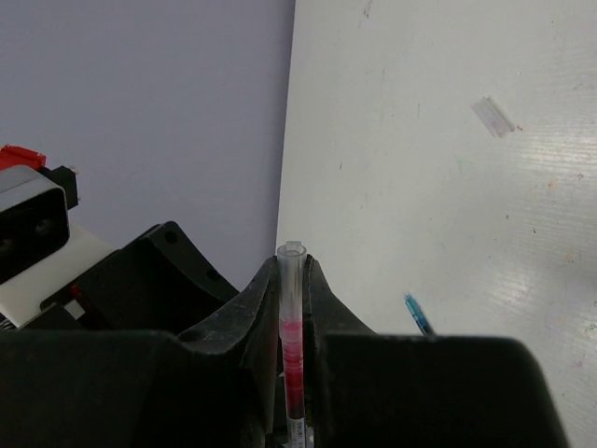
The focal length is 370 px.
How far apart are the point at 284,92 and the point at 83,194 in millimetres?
419

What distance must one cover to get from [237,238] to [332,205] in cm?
26.5

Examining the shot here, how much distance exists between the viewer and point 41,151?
0.585 meters

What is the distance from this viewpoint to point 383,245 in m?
0.466

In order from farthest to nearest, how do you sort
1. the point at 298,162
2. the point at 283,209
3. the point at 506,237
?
1. the point at 283,209
2. the point at 298,162
3. the point at 506,237

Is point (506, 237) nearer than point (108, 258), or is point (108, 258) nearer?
point (108, 258)

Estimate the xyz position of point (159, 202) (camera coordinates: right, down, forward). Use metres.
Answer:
(-0.271, -0.037, 0.679)

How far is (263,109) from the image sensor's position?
2.399 feet

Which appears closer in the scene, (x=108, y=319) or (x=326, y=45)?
(x=108, y=319)

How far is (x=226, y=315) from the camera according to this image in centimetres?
8.8

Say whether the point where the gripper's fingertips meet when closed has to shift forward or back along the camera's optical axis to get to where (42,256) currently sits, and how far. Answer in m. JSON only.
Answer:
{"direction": "forward", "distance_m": 0.030}

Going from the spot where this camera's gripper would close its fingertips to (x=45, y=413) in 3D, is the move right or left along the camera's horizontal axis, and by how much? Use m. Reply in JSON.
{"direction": "left", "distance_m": 0.016}

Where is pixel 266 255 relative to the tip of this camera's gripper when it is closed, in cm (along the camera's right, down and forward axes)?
(-8.0, 5.3, 64.4)

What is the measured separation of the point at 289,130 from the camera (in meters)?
0.716

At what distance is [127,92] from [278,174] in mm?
313

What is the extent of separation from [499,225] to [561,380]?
0.426 ft

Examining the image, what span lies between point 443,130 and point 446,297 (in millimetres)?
173

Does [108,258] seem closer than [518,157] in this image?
Yes

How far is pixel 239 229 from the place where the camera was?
29.74 inches

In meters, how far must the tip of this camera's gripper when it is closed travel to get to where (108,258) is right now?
0.112

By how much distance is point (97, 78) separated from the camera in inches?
23.62

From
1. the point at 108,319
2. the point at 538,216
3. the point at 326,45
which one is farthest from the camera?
the point at 326,45

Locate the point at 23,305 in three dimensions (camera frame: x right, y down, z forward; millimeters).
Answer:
(-133, 39, 171)

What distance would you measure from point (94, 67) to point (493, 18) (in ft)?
1.924

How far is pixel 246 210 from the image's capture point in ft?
2.477

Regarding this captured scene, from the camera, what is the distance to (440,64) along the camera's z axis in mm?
382

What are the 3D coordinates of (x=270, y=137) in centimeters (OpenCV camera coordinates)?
(-7.3, -17.2, 74.8)
